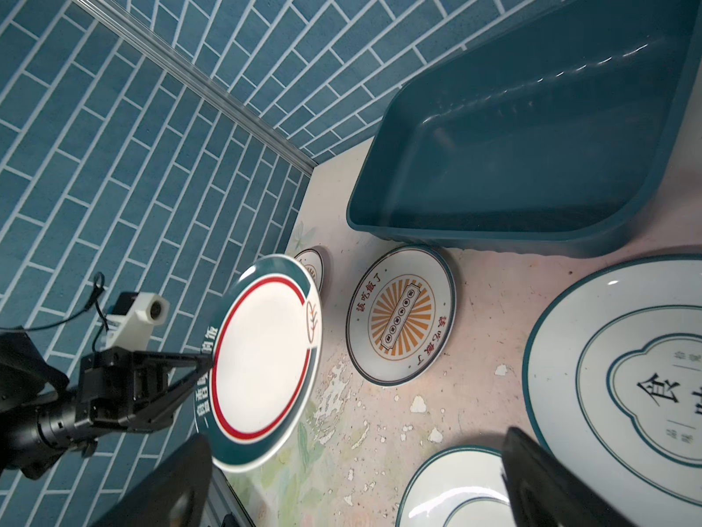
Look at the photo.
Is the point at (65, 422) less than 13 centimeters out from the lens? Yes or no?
no
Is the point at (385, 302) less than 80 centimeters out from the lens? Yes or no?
yes
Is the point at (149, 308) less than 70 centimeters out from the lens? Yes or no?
yes
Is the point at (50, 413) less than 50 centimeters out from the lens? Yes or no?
yes
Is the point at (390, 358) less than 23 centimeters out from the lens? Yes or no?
no
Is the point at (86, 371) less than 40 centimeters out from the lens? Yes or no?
yes
